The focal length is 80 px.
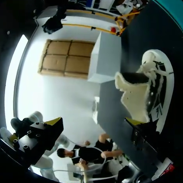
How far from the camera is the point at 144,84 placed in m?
0.134

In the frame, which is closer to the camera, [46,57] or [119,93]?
[119,93]

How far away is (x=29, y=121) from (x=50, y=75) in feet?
4.583

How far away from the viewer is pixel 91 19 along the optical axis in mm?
1480

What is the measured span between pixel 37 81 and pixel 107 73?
5.357ft

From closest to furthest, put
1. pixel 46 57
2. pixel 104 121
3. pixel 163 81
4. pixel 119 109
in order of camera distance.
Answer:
pixel 163 81
pixel 119 109
pixel 104 121
pixel 46 57

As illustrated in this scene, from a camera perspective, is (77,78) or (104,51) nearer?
(104,51)

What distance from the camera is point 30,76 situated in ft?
4.784

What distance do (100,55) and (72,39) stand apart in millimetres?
1625

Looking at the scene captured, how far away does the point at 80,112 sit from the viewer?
1638mm

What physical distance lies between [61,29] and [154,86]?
2.279 metres

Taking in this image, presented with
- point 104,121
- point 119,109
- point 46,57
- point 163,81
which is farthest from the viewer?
point 46,57

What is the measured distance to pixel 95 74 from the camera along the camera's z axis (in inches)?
17.12

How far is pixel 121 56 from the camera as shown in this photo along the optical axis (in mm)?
442

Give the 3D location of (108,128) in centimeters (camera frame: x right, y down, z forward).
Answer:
(11.0, 24.1, 50.0)

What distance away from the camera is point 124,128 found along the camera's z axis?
0.330 m

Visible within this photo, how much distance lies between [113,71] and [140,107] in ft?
0.953

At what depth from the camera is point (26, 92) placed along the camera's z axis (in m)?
1.433

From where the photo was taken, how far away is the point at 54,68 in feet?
4.840

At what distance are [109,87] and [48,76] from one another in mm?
1426

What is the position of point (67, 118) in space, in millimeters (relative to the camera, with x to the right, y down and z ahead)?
(-503, 550, 1594)

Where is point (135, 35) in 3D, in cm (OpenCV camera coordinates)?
(20.9, -26.8, 28.8)

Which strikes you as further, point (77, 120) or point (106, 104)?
point (77, 120)
